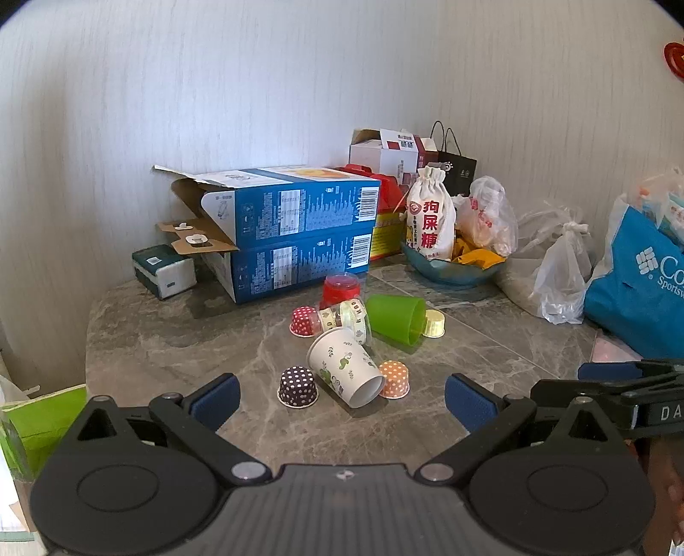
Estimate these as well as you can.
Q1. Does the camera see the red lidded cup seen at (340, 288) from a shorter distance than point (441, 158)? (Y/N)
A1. Y

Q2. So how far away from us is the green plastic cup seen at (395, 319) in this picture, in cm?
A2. 45.4 cm

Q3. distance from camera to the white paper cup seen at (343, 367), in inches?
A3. 13.8 in

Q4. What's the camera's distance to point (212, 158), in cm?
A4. 63.0 cm

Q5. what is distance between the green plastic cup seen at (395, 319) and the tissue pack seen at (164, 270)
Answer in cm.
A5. 41.8 cm

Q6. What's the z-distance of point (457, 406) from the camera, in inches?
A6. 5.0 in

